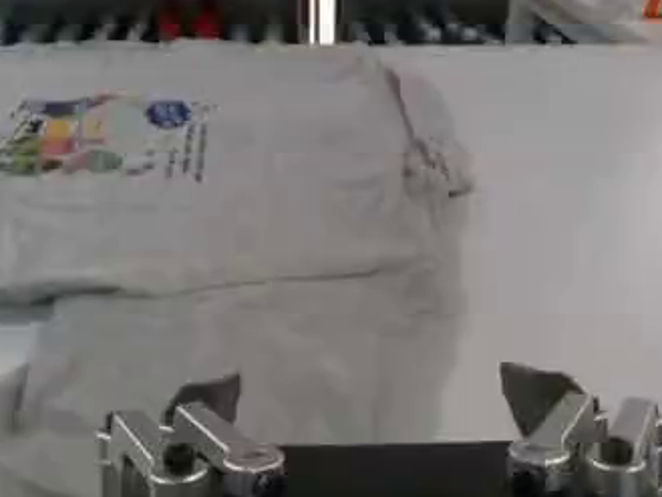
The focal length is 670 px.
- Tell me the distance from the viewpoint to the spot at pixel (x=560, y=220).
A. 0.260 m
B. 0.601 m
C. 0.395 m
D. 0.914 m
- C.
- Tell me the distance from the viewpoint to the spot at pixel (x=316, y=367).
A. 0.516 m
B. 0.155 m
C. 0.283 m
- C.
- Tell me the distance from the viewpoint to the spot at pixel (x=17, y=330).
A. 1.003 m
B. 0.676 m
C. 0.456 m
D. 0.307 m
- D.
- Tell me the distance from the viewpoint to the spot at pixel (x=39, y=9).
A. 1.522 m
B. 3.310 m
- A.
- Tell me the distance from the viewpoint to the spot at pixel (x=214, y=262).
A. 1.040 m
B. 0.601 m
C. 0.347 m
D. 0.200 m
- C.
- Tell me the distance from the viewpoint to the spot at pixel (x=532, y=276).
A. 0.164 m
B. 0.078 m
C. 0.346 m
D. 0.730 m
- C.
